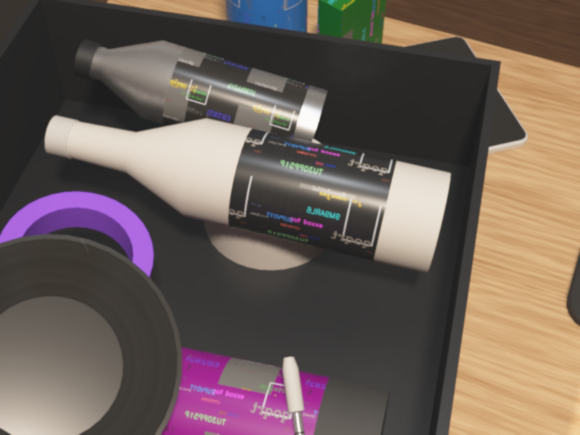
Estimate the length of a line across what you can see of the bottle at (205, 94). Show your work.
Physical span ~ 19.8 cm
Edges: (76, 56), (315, 128)
Apparent span = sqrt((315 - 76)**2 + (128 - 56)**2) = 250 px
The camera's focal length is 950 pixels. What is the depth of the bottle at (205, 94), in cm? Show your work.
Depth = focal length * physical span / apparent span = 950 * 19.8 / 250 = 75.2 cm
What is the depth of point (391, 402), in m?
0.690
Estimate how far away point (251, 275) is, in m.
0.766
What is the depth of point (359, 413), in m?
0.586
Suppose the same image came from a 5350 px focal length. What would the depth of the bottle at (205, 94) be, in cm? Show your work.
Depth = focal length * physical span / apparent span = 5350 * 19.8 / 250 = 423.7 cm
